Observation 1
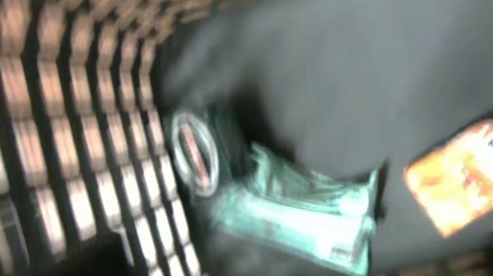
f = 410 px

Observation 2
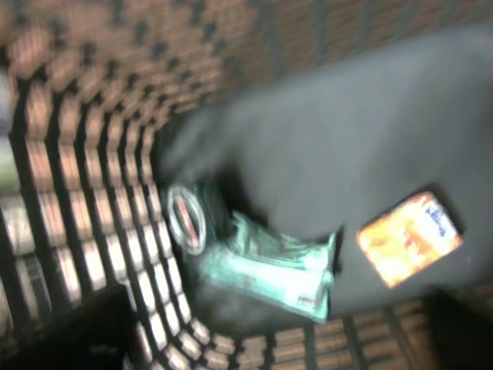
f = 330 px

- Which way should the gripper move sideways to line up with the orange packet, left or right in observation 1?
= right
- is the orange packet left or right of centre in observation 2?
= right
